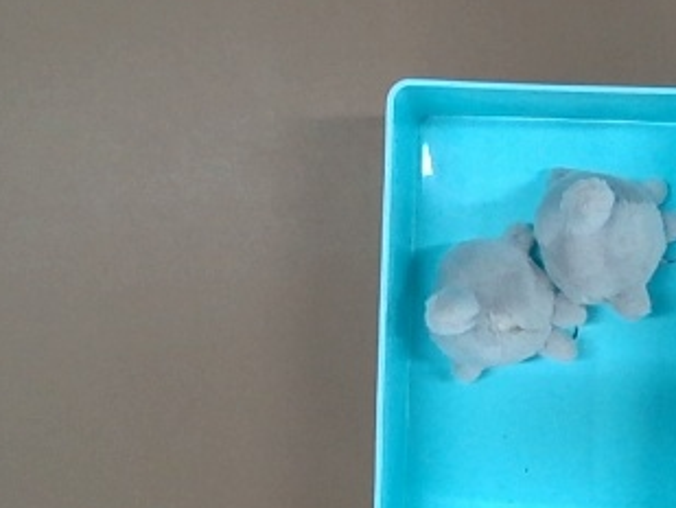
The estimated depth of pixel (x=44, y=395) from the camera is 27 in.
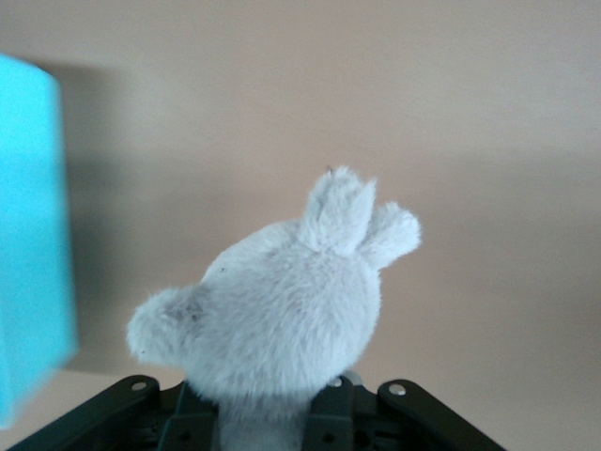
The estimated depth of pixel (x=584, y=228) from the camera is 14 in.
